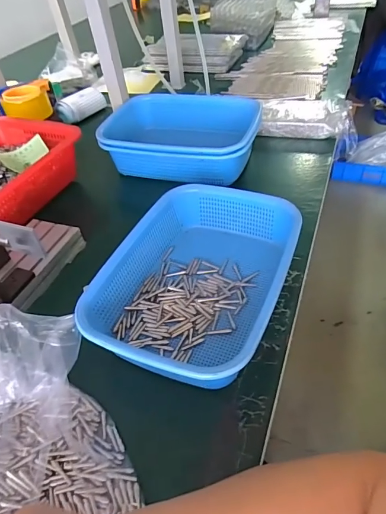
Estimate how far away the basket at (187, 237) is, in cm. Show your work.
Edge pixels: (229, 188), (154, 373)
True size ≈ 26.1 cm
Size in pixels = √((229 − 154)² + (373 − 188)²) = 200 px
Focal length ≈ 370 px
Depth = focal length × true size / size in pixels = 370 × 26.1 / 200 = 48.3 cm
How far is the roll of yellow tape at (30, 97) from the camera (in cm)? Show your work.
Edge pixels: (0, 101), (50, 101)
True size ≈ 11.5 cm
Size in pixels = 50 − 0 = 50 px
Depth = focal length × true size / size in pixels = 370 × 11.5 / 50 = 85.1 cm
